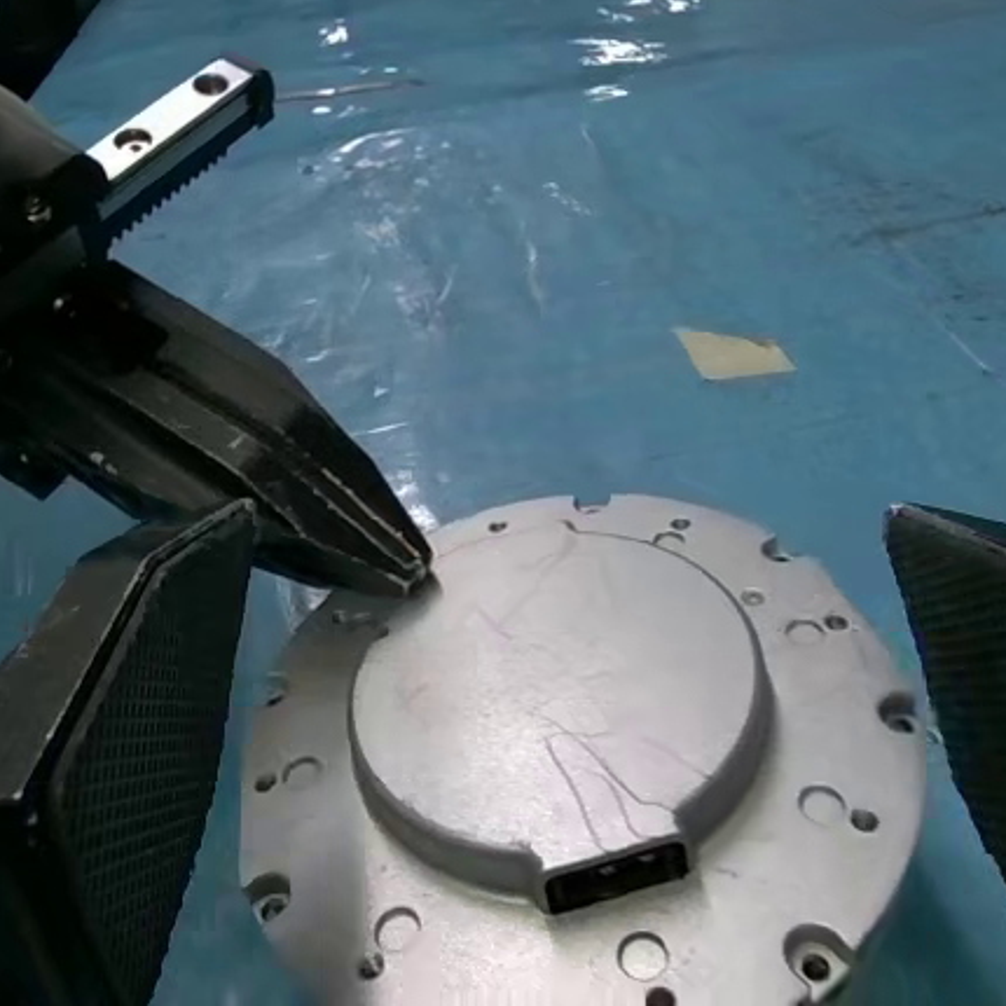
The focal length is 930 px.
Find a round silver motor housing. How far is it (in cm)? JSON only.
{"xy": [604, 770], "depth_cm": 10.5}
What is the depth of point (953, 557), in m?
0.09
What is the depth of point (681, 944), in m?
0.10
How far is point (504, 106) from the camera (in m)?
0.43
